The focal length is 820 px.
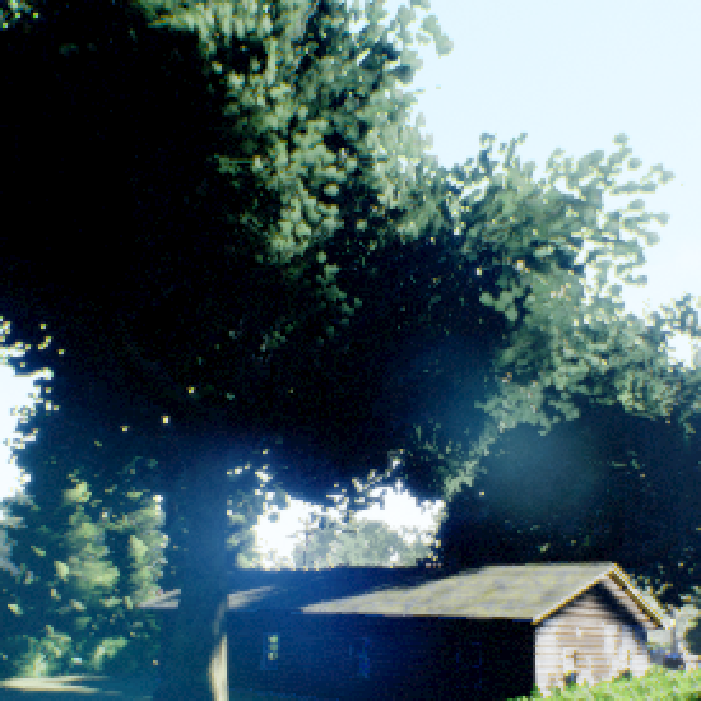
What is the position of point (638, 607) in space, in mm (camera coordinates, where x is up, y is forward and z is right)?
(-11004, 32549, 12281)

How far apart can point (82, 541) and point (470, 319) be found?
26.7 meters

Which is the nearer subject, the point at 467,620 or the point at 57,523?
the point at 467,620

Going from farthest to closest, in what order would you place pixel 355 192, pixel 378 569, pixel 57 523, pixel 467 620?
pixel 57 523 > pixel 378 569 > pixel 467 620 > pixel 355 192

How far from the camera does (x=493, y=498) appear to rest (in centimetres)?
4821

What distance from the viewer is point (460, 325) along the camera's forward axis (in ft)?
79.3

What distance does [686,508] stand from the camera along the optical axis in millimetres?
41438

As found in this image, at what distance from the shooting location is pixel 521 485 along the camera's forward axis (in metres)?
48.7

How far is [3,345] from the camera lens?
26692 millimetres

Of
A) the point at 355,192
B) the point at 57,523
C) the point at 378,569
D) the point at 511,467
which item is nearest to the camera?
the point at 355,192

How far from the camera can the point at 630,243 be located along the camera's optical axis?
2115cm

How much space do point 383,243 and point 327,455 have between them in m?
6.72

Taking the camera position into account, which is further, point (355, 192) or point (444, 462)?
point (444, 462)

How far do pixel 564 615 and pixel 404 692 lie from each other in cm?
657

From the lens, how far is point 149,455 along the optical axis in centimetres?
3312

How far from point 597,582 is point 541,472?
12930 millimetres

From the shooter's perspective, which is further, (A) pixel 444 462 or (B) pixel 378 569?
(B) pixel 378 569

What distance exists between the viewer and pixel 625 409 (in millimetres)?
40884

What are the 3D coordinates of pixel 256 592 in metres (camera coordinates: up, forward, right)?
(-11.20, 36.09, -4.22)

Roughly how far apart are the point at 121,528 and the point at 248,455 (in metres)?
17.1

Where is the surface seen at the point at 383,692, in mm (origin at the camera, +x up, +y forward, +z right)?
(-12957, 28963, 1282)

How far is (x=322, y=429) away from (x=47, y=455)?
13990 millimetres

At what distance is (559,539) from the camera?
4569cm
